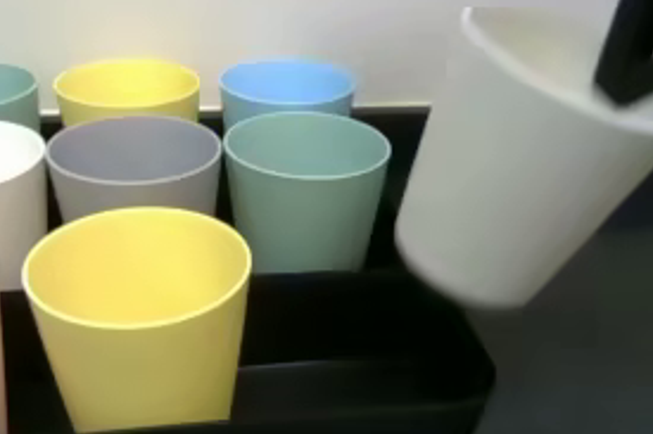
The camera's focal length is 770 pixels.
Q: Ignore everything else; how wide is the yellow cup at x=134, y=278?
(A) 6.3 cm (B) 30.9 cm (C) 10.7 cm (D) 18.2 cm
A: A
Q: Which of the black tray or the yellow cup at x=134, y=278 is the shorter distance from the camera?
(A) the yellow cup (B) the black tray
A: A
